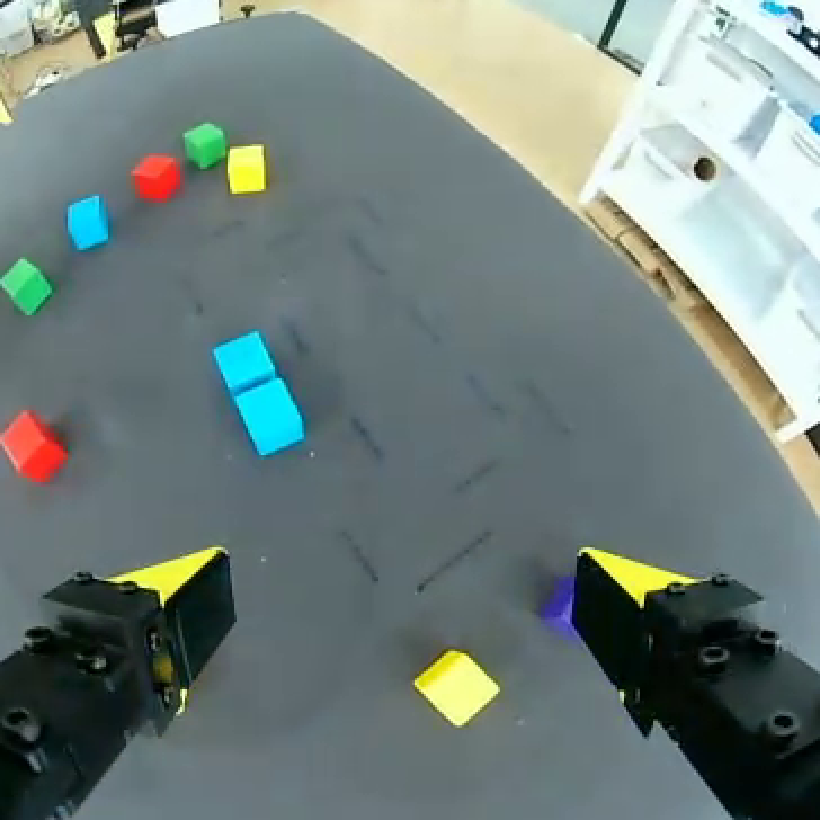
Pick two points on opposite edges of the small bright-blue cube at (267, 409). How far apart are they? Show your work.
Actual span ~ 3.8 cm
Opposite edges: (258, 388), (285, 447)
Apparent span = sqrt((285 - 258)**2 + (447 - 388)**2) = 65 px
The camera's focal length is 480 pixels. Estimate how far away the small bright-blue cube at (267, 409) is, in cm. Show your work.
Distance from the camera = focal length * actual span / apparent span = 480 * 3.8 / 65 = 28.1 cm
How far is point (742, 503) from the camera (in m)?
0.313
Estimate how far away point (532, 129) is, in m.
1.777
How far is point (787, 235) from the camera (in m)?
1.300
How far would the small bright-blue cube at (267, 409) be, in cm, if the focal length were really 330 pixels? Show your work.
Distance from the camera = focal length * actual span / apparent span = 330 * 3.8 / 65 = 19.3 cm
